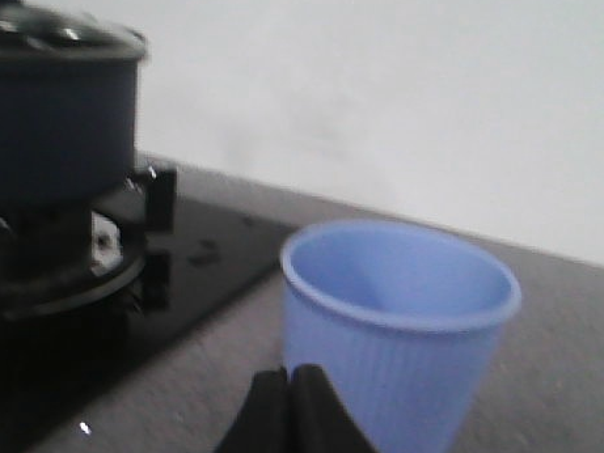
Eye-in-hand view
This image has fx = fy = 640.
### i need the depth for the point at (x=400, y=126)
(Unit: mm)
554 millimetres

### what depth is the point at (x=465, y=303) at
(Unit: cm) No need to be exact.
23 centimetres

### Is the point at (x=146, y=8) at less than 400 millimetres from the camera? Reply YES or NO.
NO

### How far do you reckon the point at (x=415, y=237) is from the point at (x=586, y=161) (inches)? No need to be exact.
12 inches

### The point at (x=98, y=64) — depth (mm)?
330 millimetres

